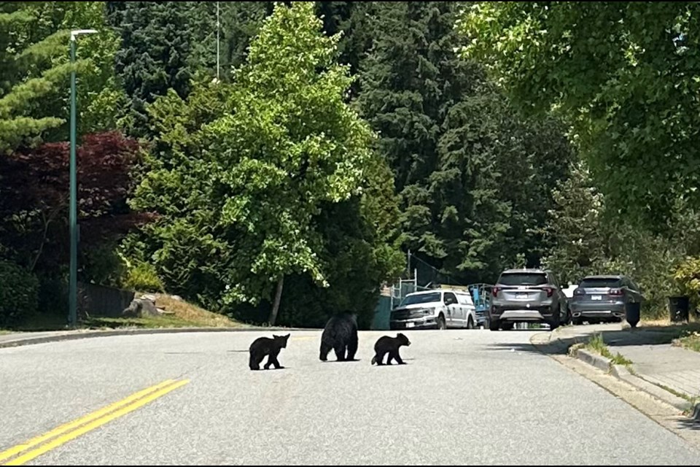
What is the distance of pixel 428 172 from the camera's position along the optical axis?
7181 centimetres

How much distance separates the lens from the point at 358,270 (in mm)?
49906

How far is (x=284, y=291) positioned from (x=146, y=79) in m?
20.0

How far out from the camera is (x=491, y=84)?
233ft

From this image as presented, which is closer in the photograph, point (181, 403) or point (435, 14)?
point (181, 403)

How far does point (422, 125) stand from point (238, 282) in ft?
87.0

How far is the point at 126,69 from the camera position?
64.7 meters

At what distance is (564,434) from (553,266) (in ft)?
169

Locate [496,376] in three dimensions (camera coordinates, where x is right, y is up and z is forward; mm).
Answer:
(2149, -2106, 16531)

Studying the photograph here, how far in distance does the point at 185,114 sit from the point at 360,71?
27.8 m

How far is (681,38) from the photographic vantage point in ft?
59.8

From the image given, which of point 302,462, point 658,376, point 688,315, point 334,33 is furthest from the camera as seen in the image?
point 334,33

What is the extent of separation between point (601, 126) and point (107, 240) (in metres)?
20.9

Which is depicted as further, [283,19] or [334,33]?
[334,33]

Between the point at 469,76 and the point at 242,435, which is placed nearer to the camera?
the point at 242,435

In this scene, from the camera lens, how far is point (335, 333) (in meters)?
19.0

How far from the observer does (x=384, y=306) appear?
195 ft

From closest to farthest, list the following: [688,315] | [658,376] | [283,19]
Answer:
[658,376] < [688,315] < [283,19]

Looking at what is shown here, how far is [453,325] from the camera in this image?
1574 inches

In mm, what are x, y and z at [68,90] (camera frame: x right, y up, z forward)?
(-9978, 5073, 39812)

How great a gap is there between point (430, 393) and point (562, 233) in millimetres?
47224

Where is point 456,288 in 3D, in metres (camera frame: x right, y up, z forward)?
(6.34, -3.29, 67.19)

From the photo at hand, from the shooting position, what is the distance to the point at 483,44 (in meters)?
21.1
